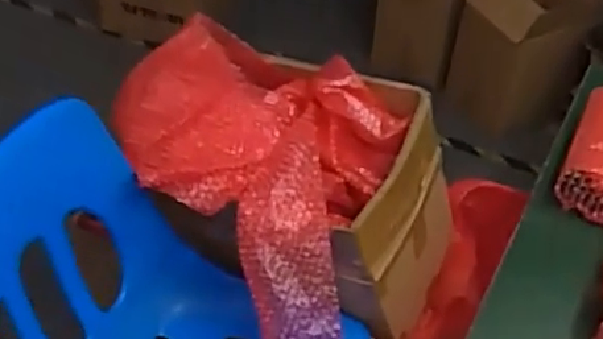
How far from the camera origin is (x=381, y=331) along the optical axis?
1.177m

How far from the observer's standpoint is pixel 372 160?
1095 mm

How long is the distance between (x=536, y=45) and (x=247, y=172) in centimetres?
126.6

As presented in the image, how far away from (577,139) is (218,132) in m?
0.487

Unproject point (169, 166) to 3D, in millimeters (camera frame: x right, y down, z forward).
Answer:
(-175, -2, 1031)

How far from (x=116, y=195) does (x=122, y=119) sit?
13.2 centimetres

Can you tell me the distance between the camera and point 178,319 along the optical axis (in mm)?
1141

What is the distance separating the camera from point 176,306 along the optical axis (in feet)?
3.748

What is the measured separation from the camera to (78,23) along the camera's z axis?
274.9 cm

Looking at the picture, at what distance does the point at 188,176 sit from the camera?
1.030m

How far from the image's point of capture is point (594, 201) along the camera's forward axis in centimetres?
90.2

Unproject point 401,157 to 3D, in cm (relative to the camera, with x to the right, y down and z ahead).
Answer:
(13.4, -1.5, 100.7)

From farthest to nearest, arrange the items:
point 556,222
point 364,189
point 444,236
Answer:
1. point 444,236
2. point 364,189
3. point 556,222

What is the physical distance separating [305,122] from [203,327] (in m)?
0.351

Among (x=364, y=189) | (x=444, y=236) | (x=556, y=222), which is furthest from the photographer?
(x=444, y=236)

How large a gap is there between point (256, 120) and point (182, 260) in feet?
0.787

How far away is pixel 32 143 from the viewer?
970mm

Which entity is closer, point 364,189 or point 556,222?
point 556,222

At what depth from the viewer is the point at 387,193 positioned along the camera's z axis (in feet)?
3.222

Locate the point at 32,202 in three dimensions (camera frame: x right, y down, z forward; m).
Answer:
(-0.353, 0.045, 1.023)

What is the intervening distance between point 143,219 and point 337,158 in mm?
297

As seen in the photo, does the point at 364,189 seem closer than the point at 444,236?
Yes

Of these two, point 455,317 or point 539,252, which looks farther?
point 455,317
